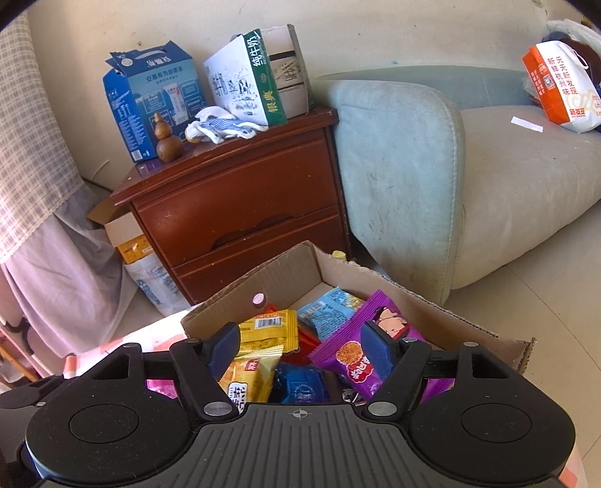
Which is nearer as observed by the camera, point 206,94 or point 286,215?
point 286,215

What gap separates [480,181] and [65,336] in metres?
1.031

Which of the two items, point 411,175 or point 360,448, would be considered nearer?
point 360,448

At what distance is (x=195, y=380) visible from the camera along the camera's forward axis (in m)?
0.068

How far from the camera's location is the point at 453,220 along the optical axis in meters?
0.358

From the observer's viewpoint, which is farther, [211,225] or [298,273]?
[211,225]

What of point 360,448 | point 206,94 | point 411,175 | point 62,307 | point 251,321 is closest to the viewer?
point 360,448

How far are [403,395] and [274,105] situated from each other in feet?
1.673

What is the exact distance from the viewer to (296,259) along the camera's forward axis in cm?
36.0

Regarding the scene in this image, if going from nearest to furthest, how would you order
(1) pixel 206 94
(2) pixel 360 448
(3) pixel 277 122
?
(2) pixel 360 448, (3) pixel 277 122, (1) pixel 206 94

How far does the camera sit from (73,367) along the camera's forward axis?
355 mm

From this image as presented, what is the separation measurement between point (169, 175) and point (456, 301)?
2.434 feet

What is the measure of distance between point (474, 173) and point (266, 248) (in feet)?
1.568

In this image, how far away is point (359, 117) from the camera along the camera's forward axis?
1.419 feet

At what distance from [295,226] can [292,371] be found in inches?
18.54

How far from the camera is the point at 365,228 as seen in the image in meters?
0.611

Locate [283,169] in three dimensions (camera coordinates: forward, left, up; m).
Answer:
(0.564, 0.037, 0.189)

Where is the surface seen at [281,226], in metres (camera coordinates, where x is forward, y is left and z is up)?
(0.639, 0.045, 0.077)

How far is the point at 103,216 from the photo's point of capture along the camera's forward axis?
0.658 meters

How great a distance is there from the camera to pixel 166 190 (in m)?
0.507

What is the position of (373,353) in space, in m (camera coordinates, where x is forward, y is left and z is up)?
(0.111, -0.031, -0.039)

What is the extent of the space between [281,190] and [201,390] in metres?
0.560

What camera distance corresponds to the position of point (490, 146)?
526 mm
